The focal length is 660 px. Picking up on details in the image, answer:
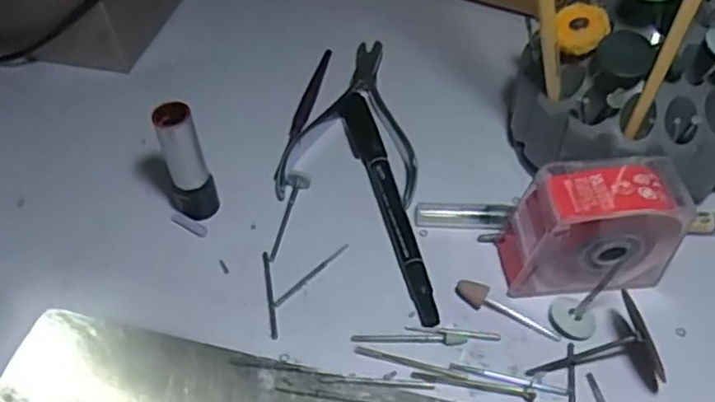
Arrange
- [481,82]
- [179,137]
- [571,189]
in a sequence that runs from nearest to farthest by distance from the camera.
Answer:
[571,189], [179,137], [481,82]

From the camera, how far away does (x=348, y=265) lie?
11.53 inches

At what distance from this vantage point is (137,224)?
0.312 metres

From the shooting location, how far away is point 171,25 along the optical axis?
1.356 feet

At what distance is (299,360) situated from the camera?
264 millimetres

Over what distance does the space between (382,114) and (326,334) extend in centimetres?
12.8

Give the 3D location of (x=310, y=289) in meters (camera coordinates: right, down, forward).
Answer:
(-0.020, 0.038, 0.285)

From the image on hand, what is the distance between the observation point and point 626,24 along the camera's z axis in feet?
0.902

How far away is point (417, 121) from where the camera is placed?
375 millimetres

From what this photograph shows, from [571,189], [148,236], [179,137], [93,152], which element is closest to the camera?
[571,189]

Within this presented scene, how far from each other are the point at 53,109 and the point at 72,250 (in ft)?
0.342

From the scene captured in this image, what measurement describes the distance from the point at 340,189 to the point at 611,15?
0.465 ft

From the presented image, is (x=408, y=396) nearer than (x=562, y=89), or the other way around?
(x=408, y=396)

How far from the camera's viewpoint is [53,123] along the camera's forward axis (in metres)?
0.358

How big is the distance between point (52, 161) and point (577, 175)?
0.841 feet

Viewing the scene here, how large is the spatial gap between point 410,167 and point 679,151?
11.7 centimetres

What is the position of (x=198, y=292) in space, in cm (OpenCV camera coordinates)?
(-6.9, 3.9, 28.6)

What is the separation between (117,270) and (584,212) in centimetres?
19.9

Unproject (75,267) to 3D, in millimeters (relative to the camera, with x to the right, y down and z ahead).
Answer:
(-126, 30, 296)

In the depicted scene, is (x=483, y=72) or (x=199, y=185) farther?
(x=483, y=72)

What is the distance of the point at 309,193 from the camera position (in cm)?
31.9

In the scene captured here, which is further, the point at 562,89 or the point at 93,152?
the point at 93,152

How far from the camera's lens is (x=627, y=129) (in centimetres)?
27.4
